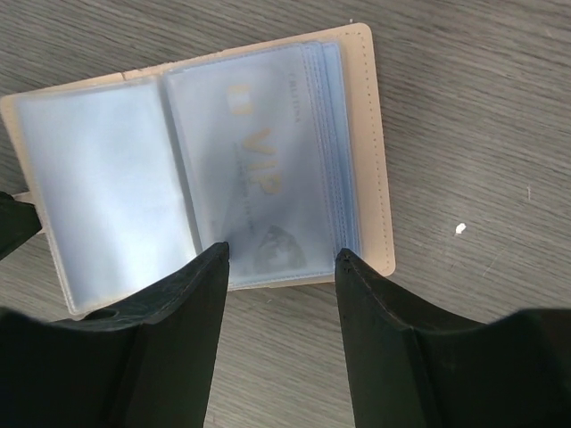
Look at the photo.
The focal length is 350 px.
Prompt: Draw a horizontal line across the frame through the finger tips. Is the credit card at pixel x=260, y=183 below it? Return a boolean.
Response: False.

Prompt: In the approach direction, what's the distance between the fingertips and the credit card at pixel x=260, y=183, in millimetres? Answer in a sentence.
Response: Projected onto the approach axis, the distance from the fingertips to the credit card at pixel x=260, y=183 comes to 21 millimetres.

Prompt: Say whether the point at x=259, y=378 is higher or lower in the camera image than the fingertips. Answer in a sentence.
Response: In the camera image, the point at x=259, y=378 appears lower than the fingertips.

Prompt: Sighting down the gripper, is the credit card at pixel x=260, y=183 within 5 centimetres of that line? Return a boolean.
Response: True

